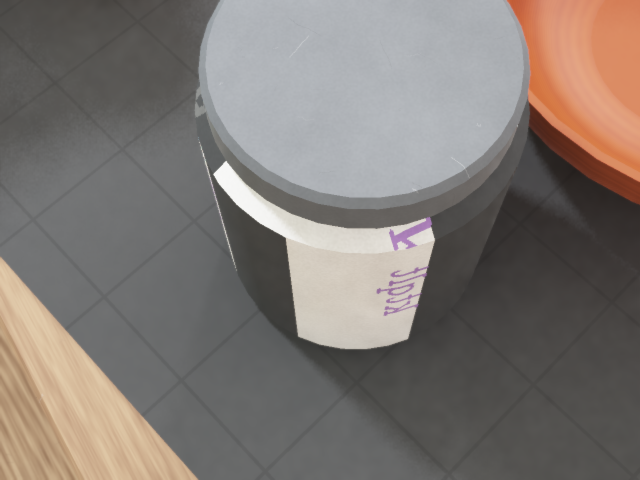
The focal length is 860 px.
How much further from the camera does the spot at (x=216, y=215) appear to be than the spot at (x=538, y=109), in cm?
4.9

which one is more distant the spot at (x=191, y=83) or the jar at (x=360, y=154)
spot at (x=191, y=83)

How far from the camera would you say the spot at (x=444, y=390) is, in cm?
29.2

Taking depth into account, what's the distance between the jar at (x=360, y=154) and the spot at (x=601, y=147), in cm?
14.6

